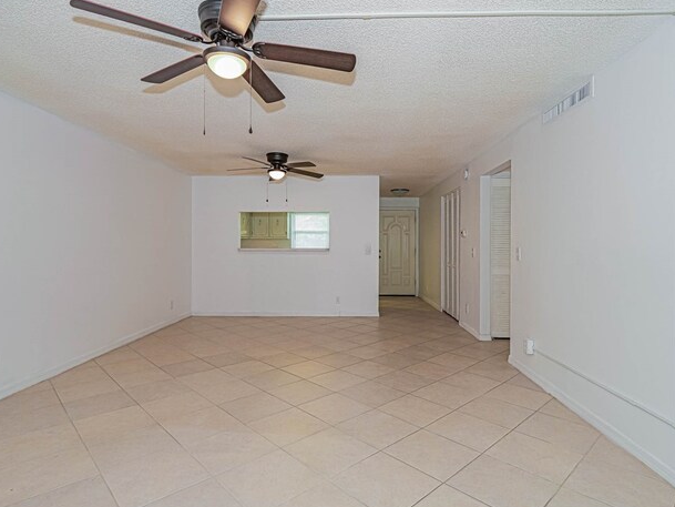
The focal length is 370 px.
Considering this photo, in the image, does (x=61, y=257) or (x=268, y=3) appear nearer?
(x=268, y=3)

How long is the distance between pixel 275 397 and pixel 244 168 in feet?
12.7

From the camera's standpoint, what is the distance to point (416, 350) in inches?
170

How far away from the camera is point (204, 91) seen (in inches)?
114

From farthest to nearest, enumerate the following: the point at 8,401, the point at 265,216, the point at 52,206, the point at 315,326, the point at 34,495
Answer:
the point at 265,216, the point at 315,326, the point at 52,206, the point at 8,401, the point at 34,495

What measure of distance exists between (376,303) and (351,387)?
10.8 ft

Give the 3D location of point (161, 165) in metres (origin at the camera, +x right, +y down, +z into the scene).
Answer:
(-2.55, -1.27, 5.36)

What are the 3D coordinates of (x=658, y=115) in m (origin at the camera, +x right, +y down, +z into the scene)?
(1.73, -0.74, 1.97)

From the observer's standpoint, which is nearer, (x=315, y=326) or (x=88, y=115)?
(x=88, y=115)

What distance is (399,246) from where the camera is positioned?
9.15m

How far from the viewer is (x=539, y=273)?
324 cm

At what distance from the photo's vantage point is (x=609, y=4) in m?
1.80

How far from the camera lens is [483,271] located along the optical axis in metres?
4.71

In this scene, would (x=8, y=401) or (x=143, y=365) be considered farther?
(x=143, y=365)

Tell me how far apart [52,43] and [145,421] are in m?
2.45

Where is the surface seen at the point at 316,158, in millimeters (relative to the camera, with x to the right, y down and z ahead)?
(-286, -1308, 5064)

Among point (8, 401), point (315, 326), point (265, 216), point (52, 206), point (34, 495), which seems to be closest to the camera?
point (34, 495)

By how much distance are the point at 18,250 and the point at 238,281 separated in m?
3.56

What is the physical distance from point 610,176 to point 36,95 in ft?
14.1

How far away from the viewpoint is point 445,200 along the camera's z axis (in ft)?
21.8

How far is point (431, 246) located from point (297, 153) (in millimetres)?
4012

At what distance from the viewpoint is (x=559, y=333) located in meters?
2.92

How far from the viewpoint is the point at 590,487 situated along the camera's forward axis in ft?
5.94
